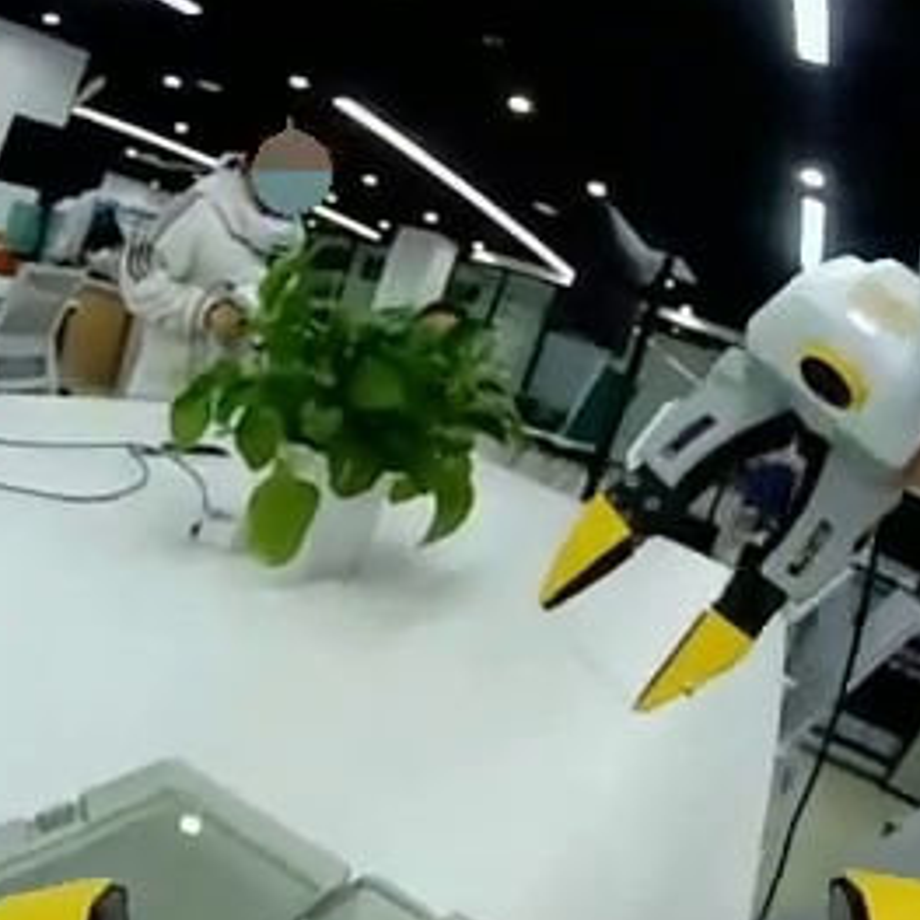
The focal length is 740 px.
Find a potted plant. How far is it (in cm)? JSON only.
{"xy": [358, 411], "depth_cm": 66.0}
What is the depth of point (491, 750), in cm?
53.4
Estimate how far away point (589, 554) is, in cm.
27.6
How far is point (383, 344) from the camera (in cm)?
66.3
